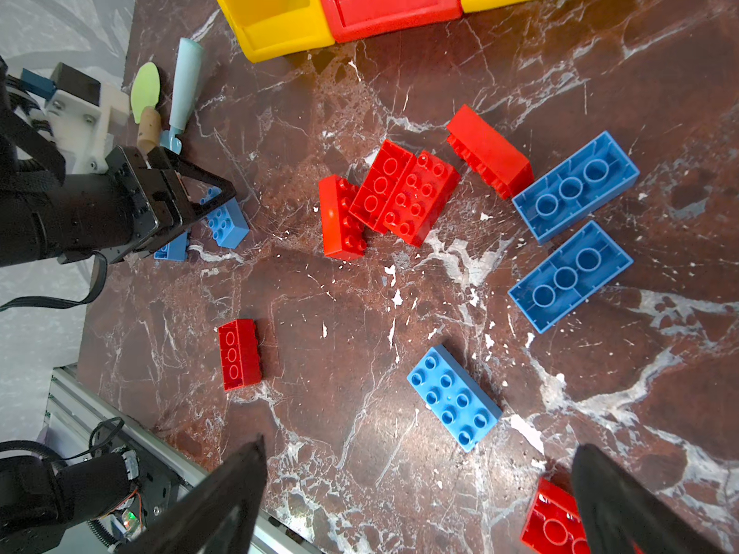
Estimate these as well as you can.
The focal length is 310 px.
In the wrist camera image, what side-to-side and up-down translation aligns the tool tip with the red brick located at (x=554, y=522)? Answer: Right 8.2 cm / down 11.6 cm
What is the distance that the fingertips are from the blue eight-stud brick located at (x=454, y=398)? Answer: 12.8 cm
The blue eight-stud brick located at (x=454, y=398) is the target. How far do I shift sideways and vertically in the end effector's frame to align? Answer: Right 2.7 cm / down 7.9 cm
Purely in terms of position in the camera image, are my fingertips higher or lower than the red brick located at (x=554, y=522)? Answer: Higher
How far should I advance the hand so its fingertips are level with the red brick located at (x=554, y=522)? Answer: 4.4 cm
